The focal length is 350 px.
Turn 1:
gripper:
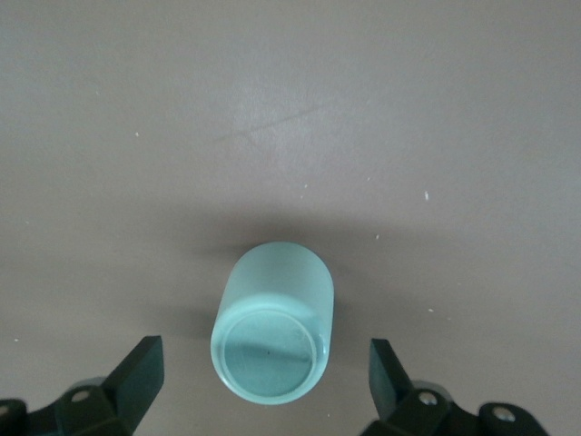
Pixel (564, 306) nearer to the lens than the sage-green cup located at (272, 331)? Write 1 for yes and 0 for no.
0
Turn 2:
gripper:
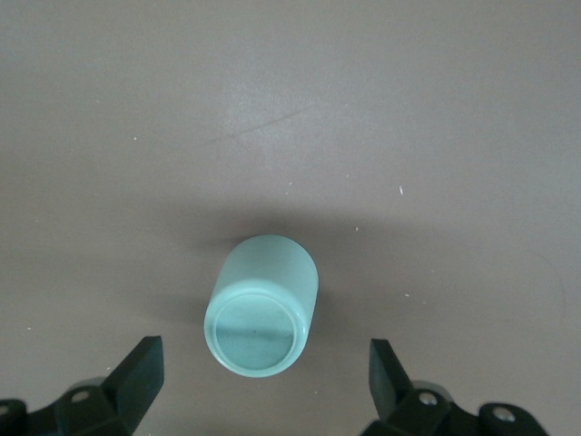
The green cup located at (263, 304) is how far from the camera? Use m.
0.182
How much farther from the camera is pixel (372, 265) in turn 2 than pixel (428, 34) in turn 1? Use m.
0.043
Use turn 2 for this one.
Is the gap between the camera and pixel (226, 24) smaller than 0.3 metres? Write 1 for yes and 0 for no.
1
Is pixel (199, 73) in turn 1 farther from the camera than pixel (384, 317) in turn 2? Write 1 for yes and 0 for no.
0
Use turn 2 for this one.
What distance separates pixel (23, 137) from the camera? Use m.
0.255
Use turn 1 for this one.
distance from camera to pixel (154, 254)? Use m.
0.241
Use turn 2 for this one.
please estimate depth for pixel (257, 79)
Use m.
0.244
